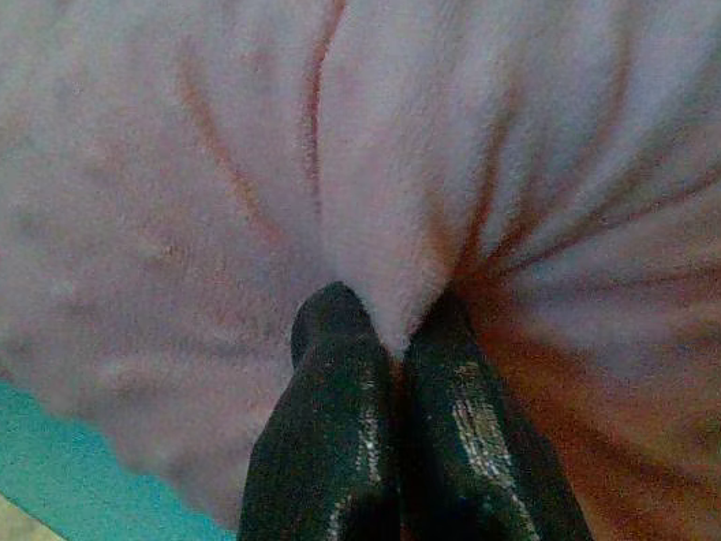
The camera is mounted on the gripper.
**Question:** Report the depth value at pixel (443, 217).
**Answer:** 8.4 centimetres.

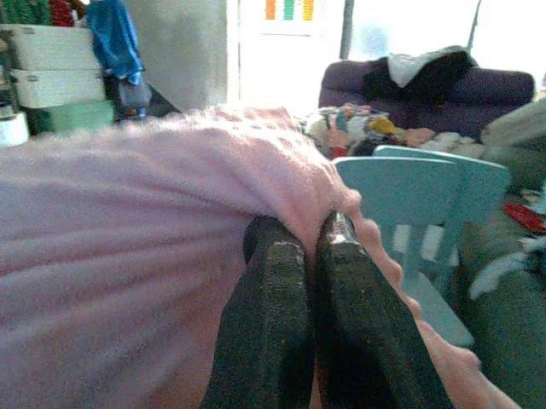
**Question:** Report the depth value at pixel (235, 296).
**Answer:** 6.9 centimetres.

